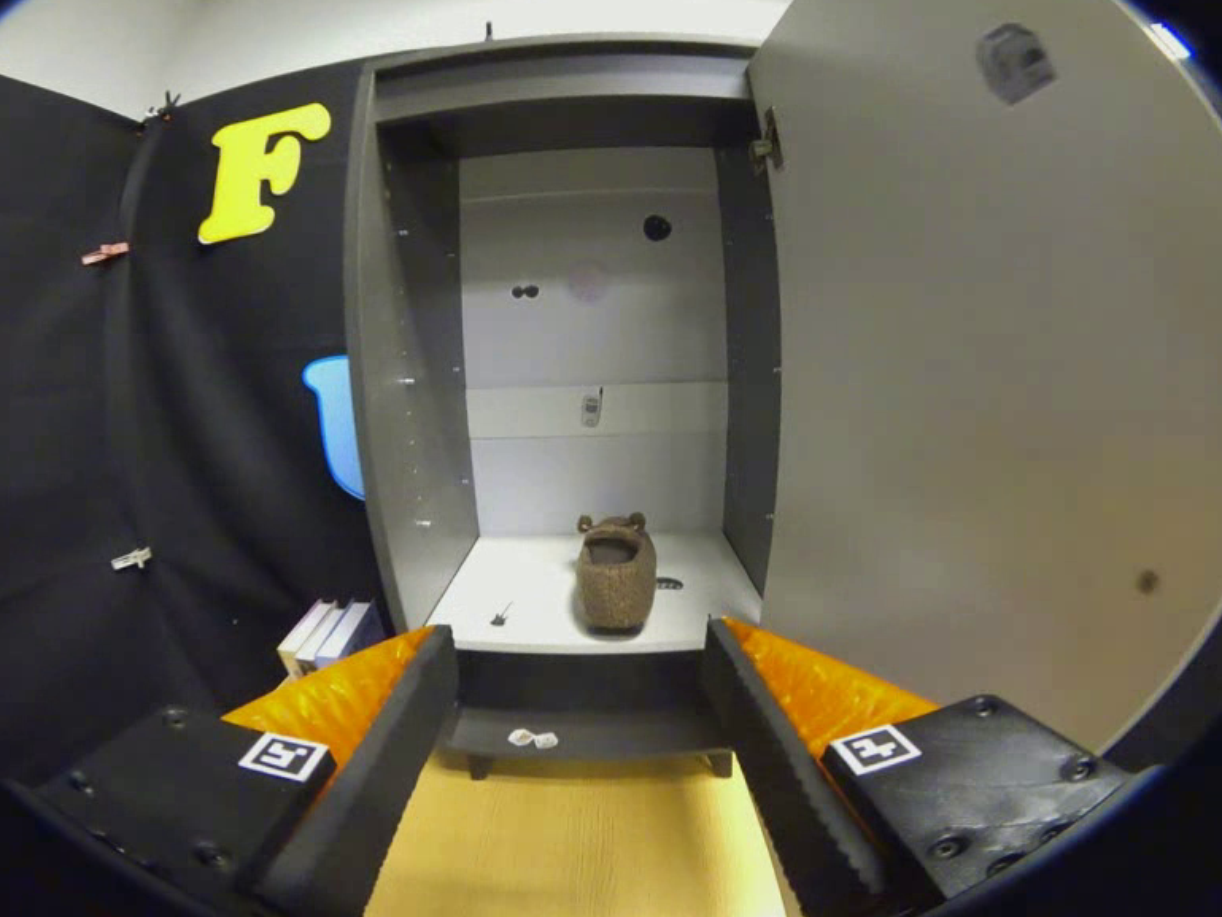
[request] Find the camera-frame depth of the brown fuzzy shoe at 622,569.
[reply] Approx. 45.7 centimeters
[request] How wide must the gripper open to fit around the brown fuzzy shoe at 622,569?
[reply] Approx. 7.3 centimeters
